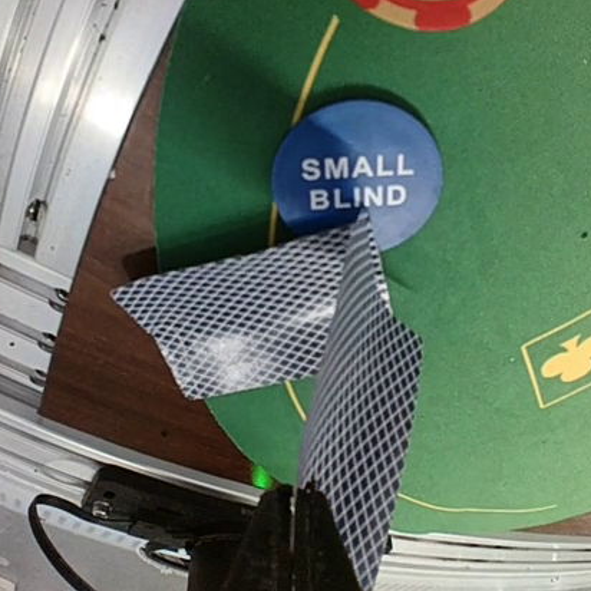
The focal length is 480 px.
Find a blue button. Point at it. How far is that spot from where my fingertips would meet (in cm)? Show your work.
Where the fingertips would meet: pixel (293, 508), depth ≈ 9.3 cm
Blue button: pixel (359, 154), depth ≈ 12.5 cm
Ahead = object depth - fingertip depth = 12.5 - 9.3 = 3.2 cm
Right of the fingertips ≈ 1.8 cm
Down from the fingertips ≈ -8.1 cm
Straight-line distance = sqrt(ahead^2 + right^2 + down^2) = sqrt(3.2^2 + 1.8^2 + (-8.1)^2) = 8.9 cm
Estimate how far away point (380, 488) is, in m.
0.098
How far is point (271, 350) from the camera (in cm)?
15.9
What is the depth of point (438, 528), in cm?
28.5
